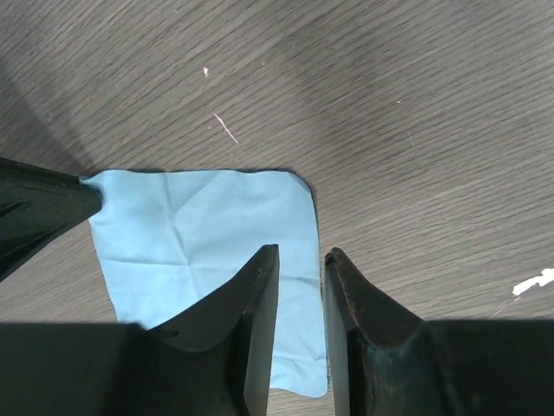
1. Need depth of pixel (324, 99) from the camera.
0.166 meters
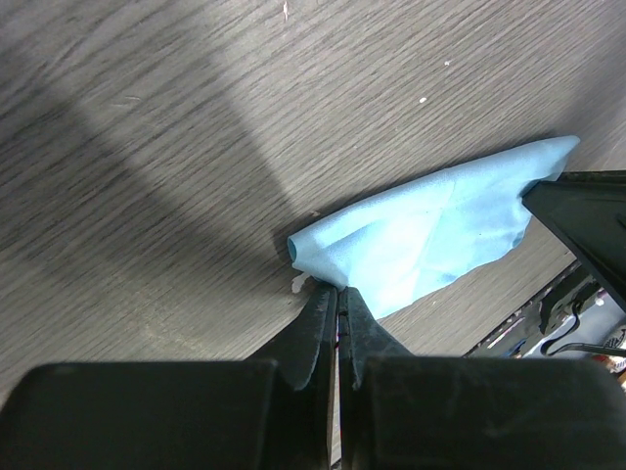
2. Need depth of pixel (476, 157) from the camera.
0.152 meters
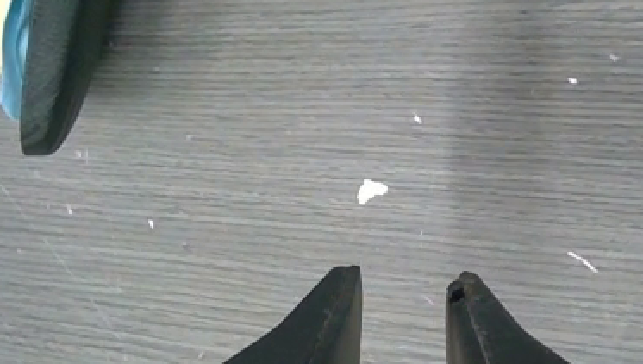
3. Need depth of pixel (212, 37) from the camera.
0.233 meters
